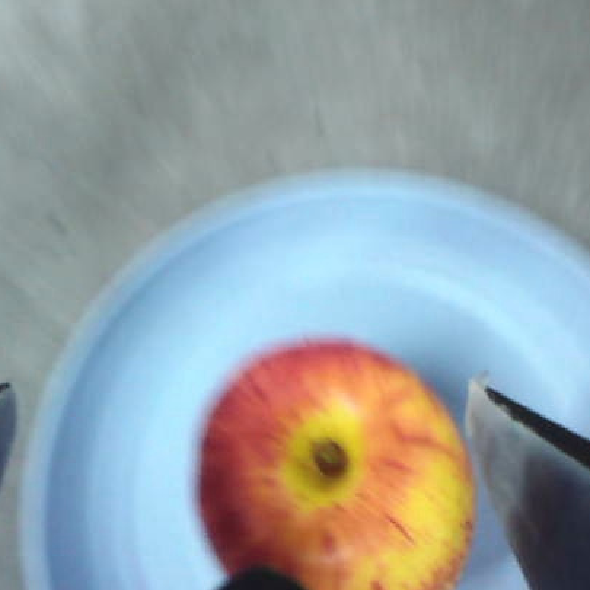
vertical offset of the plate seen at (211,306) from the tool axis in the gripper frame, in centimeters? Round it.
3 down
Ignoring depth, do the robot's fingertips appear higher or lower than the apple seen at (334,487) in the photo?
higher
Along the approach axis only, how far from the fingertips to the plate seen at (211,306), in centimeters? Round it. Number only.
12
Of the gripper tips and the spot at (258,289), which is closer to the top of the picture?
the spot at (258,289)
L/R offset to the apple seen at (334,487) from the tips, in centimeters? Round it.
2 to the right
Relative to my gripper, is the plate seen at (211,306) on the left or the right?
left
